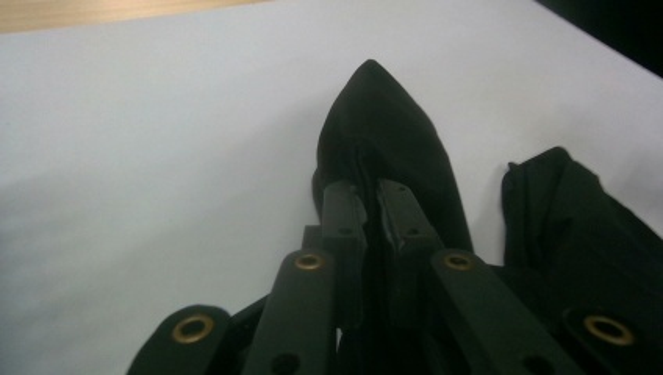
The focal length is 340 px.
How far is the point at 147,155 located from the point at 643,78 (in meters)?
0.54

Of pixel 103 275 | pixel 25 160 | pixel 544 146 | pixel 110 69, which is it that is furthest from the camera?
pixel 544 146

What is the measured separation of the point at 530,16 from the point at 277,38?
357mm

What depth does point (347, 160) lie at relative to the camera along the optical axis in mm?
146

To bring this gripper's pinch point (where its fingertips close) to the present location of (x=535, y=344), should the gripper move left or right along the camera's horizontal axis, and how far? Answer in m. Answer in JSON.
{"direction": "right", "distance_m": 0.021}

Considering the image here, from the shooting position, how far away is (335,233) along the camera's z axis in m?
0.08

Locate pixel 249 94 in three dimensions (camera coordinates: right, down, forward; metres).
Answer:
(-0.062, -0.070, 0.254)

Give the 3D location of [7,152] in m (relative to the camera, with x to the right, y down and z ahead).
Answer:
(-0.181, -0.020, 0.188)

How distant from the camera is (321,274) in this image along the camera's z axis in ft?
0.22

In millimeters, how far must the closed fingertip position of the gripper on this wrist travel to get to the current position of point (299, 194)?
103

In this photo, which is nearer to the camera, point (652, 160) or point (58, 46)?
point (58, 46)

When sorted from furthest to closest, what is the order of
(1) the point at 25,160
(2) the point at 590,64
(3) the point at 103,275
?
(2) the point at 590,64
(1) the point at 25,160
(3) the point at 103,275

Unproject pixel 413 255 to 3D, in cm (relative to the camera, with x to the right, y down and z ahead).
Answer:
(1.9, 1.6, 7.8)

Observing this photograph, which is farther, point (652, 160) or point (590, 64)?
point (590, 64)

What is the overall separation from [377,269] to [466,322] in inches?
1.52

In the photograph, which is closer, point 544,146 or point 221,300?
point 221,300

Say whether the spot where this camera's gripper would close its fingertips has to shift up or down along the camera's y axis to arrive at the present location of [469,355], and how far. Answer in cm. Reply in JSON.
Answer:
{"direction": "down", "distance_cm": 1.9}

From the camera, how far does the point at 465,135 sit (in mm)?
279

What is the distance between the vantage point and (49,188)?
18.1 cm

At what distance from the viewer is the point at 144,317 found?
0.16m

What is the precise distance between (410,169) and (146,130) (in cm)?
16.8

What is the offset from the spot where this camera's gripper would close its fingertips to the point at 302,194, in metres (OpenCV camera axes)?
(-0.028, -0.003, 0.099)

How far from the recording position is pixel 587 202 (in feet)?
0.80

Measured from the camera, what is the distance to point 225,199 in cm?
20.0

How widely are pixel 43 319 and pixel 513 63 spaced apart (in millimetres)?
435

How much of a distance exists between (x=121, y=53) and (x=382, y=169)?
0.745 feet

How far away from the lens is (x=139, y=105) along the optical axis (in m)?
0.23
